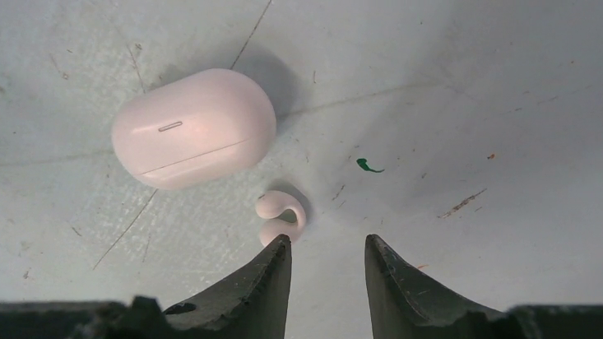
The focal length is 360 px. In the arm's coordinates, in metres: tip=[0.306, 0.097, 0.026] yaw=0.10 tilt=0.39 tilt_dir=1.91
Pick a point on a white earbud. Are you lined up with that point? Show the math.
White earbud: at (275, 202)
Spot straight below the gripper: (331, 212)
Gap right in the picture ≈ -0.025 m
Gap up in the picture ≈ 0.010 m
Picture right, in the arm's axes = (cos(yaw), sin(yaw)) = (cos(0.10), sin(0.10)) = (0.995, 0.100)
Picture up, in the arm's axes = (-sin(yaw), cos(yaw)) = (-0.100, 0.995)
Move = gap right × picture right + gap up × picture up = -0.025 × (0.995, 0.100) + 0.010 × (-0.100, 0.995) = (-0.026, 0.007) m
Goal = tip + move = (0.306, 0.097) + (-0.026, 0.007) = (0.280, 0.104) m
Length of the move = √((-0.026)² + 0.007²) = 0.027 m
Lined up (within 0.02 m)? 0.027 ≥ 0.02, so no
